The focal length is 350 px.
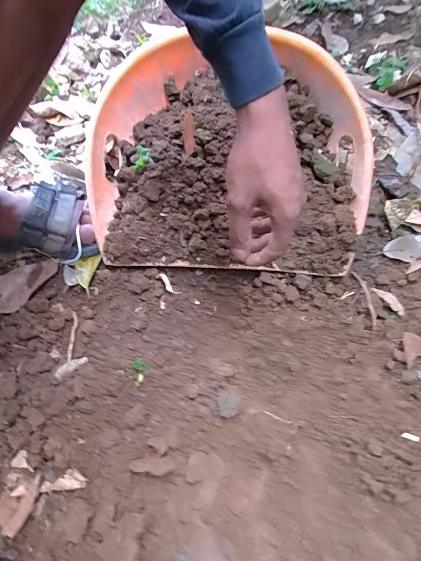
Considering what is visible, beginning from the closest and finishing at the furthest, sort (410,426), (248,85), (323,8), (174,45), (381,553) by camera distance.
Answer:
(248,85), (381,553), (410,426), (174,45), (323,8)

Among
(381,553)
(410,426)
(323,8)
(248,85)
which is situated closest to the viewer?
(248,85)

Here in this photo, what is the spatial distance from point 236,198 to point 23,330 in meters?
0.373

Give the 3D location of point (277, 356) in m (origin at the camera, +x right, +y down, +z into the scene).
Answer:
(0.094, 0.108, 0.493)

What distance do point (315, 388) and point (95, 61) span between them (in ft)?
2.758

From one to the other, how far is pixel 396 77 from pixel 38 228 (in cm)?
74.4

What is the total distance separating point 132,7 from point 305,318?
1.092m

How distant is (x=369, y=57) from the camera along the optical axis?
2.456 ft

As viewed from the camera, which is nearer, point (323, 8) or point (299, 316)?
point (299, 316)

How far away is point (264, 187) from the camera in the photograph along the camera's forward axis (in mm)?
306

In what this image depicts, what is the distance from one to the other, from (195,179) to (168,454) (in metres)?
0.374

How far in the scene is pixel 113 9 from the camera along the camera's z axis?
109.3 cm

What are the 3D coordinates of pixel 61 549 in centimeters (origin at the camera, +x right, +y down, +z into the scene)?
(-16.7, 30.2, 39.0)

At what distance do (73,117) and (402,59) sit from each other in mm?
686

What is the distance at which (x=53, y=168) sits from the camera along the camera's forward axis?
62.0 cm

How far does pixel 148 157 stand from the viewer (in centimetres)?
52.0

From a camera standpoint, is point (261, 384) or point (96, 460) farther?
point (261, 384)

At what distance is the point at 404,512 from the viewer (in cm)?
41.2

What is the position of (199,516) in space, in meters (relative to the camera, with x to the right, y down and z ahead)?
(-0.013, 0.278, 0.410)

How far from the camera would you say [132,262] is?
51.8cm

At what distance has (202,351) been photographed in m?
0.492

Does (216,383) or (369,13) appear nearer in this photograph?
(216,383)

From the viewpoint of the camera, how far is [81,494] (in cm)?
40.7
